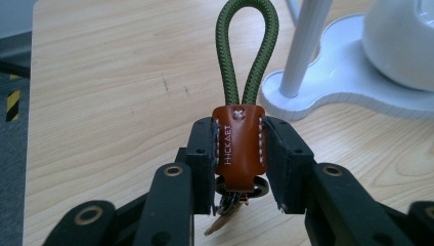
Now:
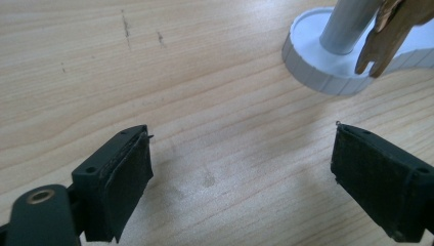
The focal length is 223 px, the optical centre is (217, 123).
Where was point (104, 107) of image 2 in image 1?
[159, 132]
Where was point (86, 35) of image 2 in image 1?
[142, 90]
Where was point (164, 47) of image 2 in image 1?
[189, 96]
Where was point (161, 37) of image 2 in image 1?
[187, 90]
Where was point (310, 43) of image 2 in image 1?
[274, 92]
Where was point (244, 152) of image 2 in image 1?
hidden
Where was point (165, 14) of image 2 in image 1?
[188, 75]
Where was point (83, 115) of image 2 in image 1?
[148, 137]
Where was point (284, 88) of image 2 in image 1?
hidden
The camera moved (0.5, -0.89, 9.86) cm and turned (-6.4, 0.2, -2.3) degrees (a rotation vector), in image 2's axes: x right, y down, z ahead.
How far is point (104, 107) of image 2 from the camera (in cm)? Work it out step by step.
Match in image 1: (159, 132)
Lens distortion: small
Corrected for the turn = (159, 132) rotated by (6.4, -0.2, 2.3) degrees = (158, 105)
Parallax in x = 158 - 104 = 54 px
Pixels from centre = 158 - 217 = -59 px
Depth = (focal length × move right - pixels from centre × move ahead) / parallax = (223 × 0.5 - (-59) × 9.86) / 54 = (111.5 - (-581.74)) / 54 = 693.24 / 54 = 12.8 cm
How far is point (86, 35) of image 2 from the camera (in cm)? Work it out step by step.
Match in image 1: (142, 90)
Lens distortion: small
Corrected for the turn = (142, 90) rotated by (6.4, -0.2, 2.3) degrees = (141, 61)
Parallax in x = 141 - 86 = 55 px
Pixels from centre = 141 - 217 = -76 px
Depth = (focal length × move right - pixels from centre × move ahead) / parallax = (223 × 0.5 - (-76) × 9.86) / 55 = (111.5 - (-749.36)) / 55 = 860.86 / 55 = 15.7 cm
